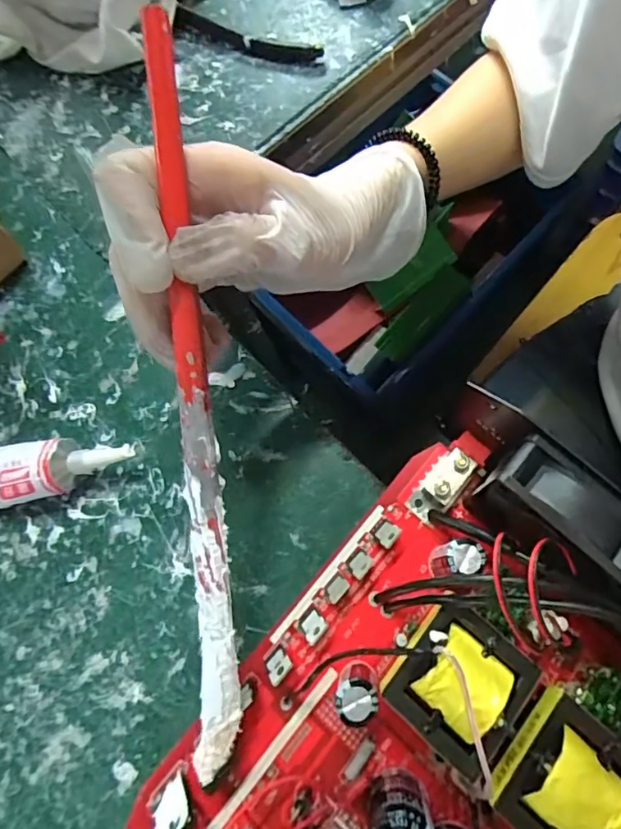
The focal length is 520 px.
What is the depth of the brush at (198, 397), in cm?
18.1
